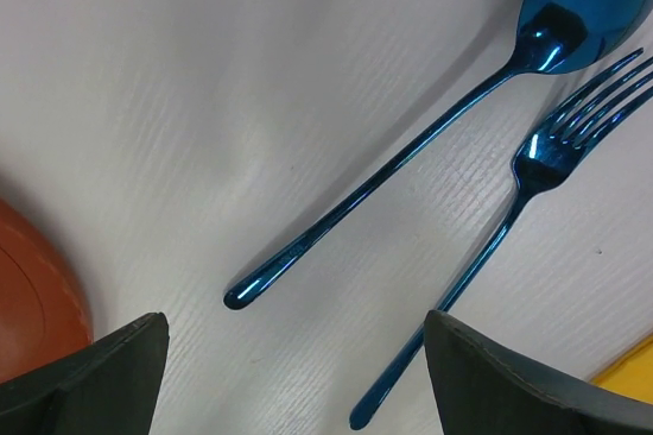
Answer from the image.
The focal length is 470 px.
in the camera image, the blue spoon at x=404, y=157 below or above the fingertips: above
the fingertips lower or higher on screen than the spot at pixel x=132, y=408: higher
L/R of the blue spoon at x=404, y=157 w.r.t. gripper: right
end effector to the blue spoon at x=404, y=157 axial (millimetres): 68
